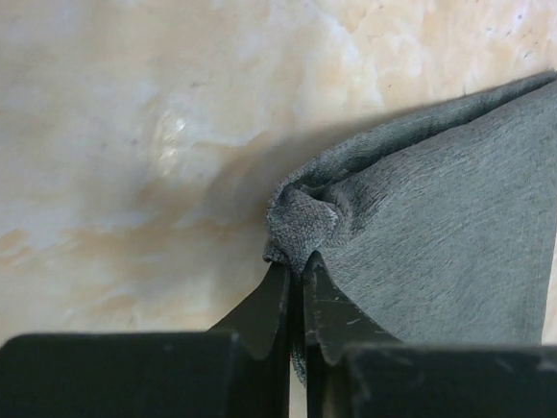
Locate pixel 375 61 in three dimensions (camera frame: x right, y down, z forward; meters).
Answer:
(0.039, -0.059, 0.165)

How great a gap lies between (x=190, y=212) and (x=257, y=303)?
52 mm

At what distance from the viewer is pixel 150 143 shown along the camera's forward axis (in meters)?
0.124

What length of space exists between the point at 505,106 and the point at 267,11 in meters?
0.158

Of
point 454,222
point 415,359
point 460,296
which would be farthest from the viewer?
point 460,296

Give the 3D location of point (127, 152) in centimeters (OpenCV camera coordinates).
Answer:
(-4.3, -1.6, 12.1)

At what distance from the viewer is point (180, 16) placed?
11.8 centimetres

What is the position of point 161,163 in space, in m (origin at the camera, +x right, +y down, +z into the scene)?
(-0.035, -0.014, 0.128)

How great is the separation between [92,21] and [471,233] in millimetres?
207

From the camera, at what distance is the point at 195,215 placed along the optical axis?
0.459ft

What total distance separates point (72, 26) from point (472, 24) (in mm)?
175

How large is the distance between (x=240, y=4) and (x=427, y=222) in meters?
0.131

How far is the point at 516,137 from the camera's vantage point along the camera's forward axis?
22.5 cm

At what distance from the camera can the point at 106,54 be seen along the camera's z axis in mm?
110

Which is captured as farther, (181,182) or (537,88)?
(537,88)

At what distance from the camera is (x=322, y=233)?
0.143 m

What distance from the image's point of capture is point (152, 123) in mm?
123

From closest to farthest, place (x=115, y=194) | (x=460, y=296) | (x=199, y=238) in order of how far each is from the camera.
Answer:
(x=115, y=194) → (x=199, y=238) → (x=460, y=296)

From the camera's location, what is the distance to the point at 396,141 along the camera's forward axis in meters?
0.181

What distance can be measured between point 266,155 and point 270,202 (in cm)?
1.7

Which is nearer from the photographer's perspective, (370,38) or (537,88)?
(370,38)

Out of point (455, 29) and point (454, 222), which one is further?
point (454, 222)

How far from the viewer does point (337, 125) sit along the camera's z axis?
0.164m
